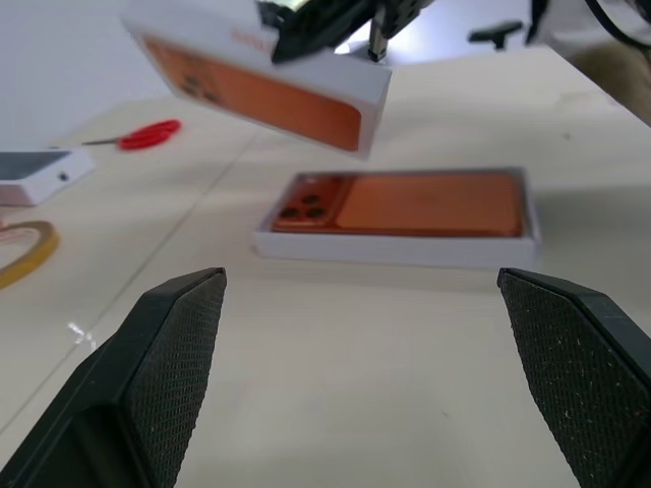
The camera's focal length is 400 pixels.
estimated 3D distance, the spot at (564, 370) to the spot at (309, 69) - 8.0 inches
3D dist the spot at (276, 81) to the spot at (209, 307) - 7.3 inches
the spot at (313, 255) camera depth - 10.6 inches
